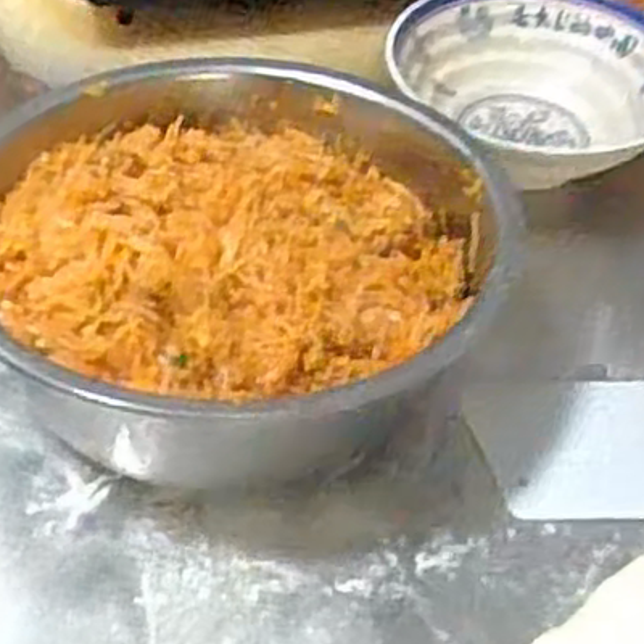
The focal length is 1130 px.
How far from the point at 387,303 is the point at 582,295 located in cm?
18.5

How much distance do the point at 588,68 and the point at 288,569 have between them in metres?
0.466

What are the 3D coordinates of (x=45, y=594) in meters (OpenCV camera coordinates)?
(-0.129, 0.127, 0.520)

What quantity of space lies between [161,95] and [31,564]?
0.986 ft

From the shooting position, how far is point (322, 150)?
0.680 m

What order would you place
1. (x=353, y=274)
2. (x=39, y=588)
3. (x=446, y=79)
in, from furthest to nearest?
1. (x=446, y=79)
2. (x=353, y=274)
3. (x=39, y=588)

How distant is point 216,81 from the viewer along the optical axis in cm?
68.4

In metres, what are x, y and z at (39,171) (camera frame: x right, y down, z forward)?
(-0.159, -0.085, 0.630)

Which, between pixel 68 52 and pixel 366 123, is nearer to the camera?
pixel 366 123

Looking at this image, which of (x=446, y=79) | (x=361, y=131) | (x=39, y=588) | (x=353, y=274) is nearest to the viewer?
(x=39, y=588)

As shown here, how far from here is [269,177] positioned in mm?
634

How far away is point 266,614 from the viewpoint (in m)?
0.517

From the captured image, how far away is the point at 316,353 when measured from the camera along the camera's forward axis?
0.551 m

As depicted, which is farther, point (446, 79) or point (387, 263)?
point (446, 79)

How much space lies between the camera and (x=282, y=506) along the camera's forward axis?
56.4 cm

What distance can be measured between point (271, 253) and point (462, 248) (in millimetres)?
111

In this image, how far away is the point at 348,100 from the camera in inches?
26.91

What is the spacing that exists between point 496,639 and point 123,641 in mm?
168

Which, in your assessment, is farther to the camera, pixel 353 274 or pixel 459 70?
pixel 459 70

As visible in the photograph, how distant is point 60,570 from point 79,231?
0.166 metres

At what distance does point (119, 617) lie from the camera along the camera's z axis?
0.509 metres

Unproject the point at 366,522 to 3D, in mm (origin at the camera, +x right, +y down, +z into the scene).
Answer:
(22, 100, 565)

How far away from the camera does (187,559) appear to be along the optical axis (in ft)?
1.761
